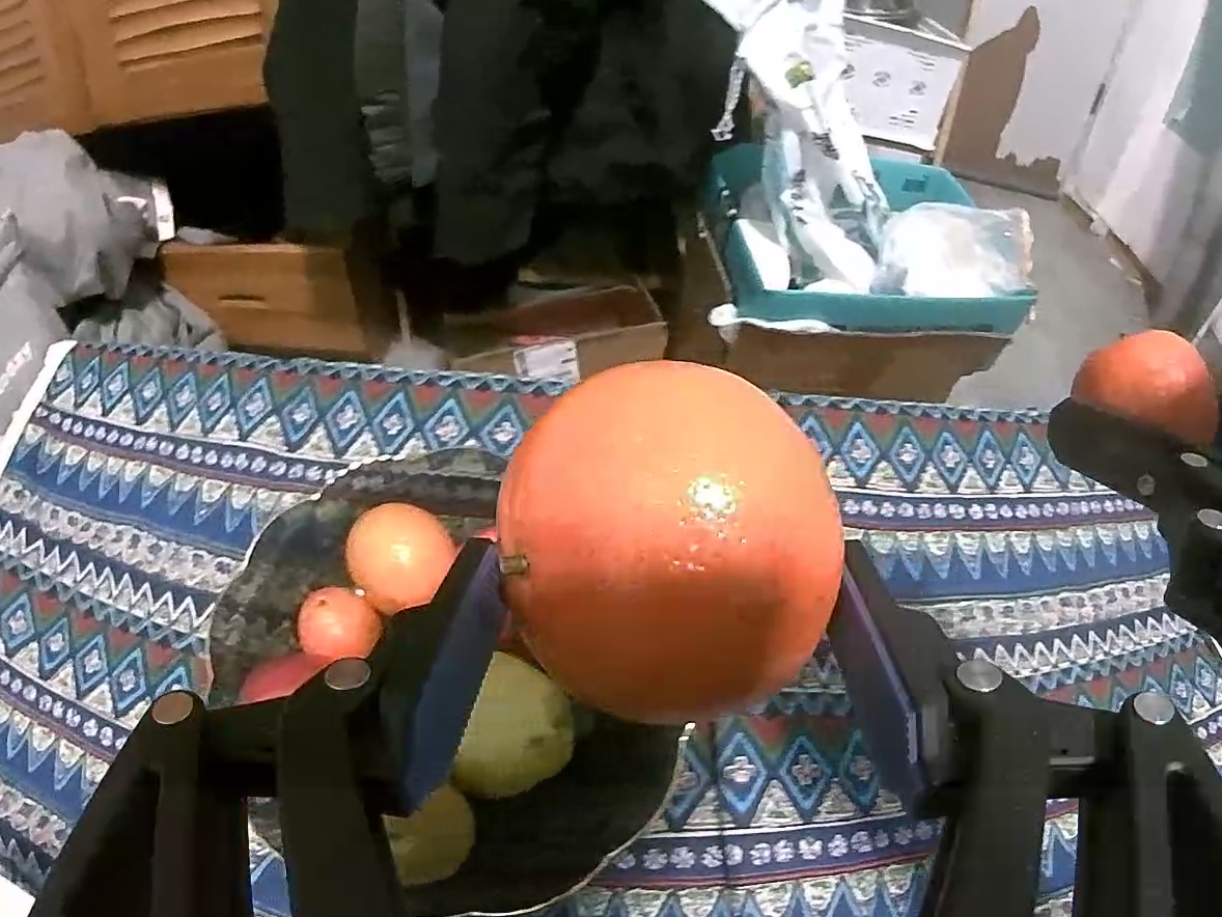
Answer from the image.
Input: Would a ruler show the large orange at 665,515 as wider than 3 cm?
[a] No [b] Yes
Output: [b]
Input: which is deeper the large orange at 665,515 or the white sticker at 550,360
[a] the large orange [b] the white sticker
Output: [b]
